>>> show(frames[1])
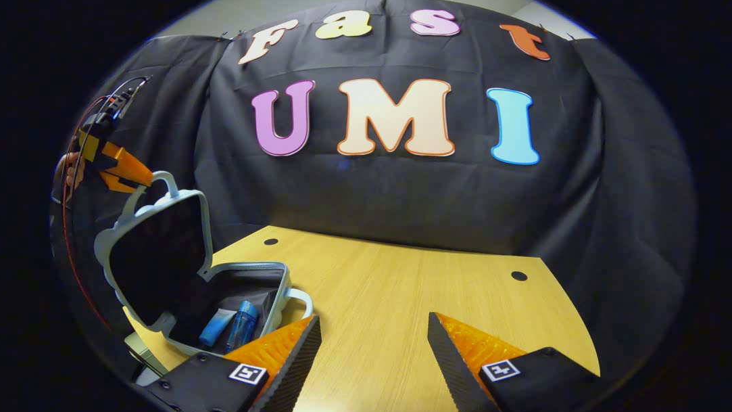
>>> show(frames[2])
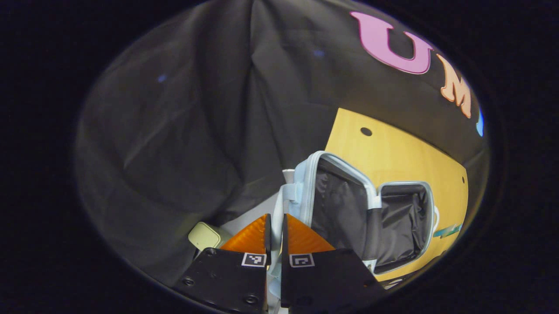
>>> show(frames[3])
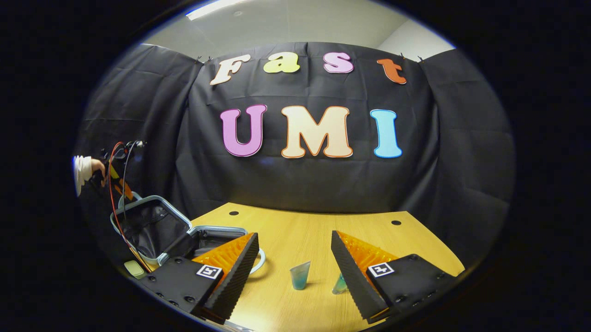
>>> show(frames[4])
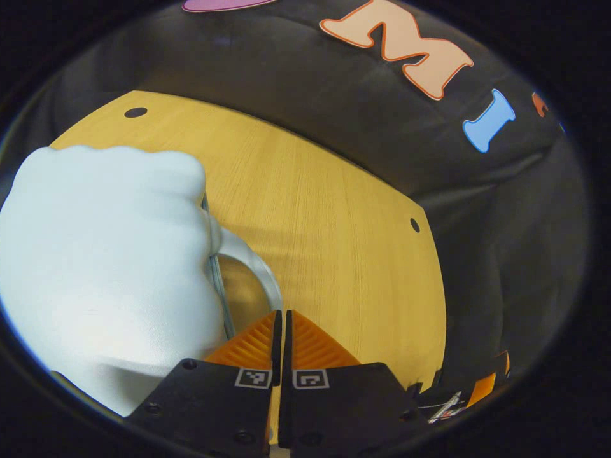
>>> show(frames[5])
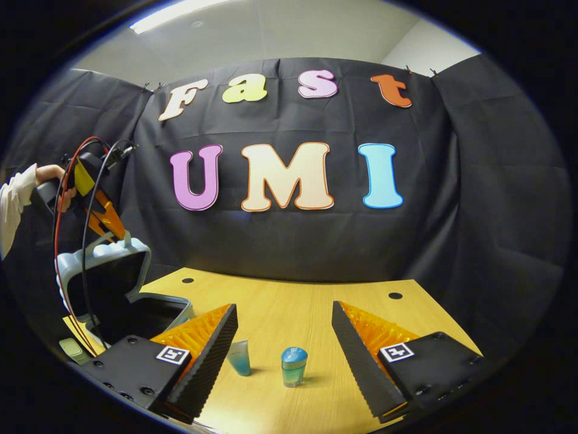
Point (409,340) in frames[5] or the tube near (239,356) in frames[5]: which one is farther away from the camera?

the tube near (239,356) in frames[5]

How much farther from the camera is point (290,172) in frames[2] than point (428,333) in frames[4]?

26.5 in

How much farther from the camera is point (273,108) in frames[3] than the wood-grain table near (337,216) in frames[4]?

13.3 in

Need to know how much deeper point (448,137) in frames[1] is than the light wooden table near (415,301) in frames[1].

around 6.4 in

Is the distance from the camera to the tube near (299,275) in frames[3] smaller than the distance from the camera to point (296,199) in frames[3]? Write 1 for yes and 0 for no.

1

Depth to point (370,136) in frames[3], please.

around 27.7 in

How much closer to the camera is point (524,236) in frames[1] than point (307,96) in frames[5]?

6.4 in

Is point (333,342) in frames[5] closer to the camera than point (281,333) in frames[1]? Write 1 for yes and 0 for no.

0

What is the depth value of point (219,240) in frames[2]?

around 22.3 in

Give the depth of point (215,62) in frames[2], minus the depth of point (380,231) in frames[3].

-8.9 in

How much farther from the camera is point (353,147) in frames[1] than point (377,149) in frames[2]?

11.8 in

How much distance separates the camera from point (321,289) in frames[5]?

around 28.0 in

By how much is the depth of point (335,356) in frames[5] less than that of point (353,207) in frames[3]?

16.1 in

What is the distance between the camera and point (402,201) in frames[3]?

around 28.0 in

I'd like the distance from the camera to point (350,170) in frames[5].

around 29.2 in

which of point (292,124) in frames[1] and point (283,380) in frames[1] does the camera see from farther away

point (292,124) in frames[1]

